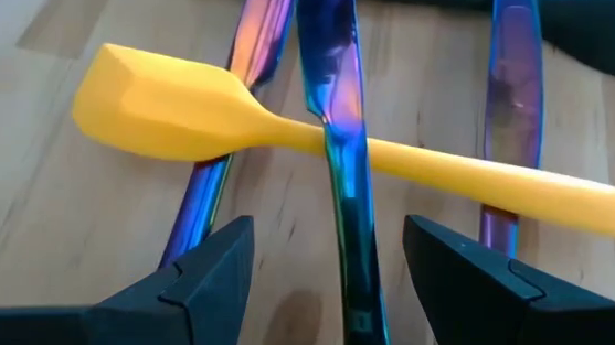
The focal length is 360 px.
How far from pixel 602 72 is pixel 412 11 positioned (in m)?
0.087

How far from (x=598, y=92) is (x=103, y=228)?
0.692ft

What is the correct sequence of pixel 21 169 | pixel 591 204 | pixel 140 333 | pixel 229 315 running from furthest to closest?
pixel 21 169
pixel 591 204
pixel 229 315
pixel 140 333

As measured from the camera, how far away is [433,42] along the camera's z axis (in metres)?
0.161

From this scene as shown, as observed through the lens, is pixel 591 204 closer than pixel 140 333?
No

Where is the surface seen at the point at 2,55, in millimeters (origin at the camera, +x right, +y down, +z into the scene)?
(-136, -52, 154)

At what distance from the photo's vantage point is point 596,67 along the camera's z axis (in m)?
0.158

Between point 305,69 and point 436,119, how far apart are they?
0.063m

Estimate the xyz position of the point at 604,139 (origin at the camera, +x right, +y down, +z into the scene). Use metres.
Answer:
(0.122, -0.014, 0.148)

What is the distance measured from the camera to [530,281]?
0.066 meters

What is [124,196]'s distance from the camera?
136mm

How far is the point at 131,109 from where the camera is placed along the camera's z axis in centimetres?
11.8

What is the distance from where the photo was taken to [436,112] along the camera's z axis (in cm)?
15.0

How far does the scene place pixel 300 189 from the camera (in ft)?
0.454

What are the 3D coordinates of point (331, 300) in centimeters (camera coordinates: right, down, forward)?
(0.8, 4.5, 12.6)

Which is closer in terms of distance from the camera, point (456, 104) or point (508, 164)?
point (508, 164)

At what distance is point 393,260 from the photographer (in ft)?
0.429

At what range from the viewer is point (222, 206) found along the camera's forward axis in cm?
13.5

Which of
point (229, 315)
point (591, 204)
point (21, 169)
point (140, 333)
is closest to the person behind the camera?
point (140, 333)

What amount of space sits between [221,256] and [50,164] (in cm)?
10.8

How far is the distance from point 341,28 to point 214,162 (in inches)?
2.47

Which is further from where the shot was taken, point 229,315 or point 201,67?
point 201,67

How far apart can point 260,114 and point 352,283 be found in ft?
0.202
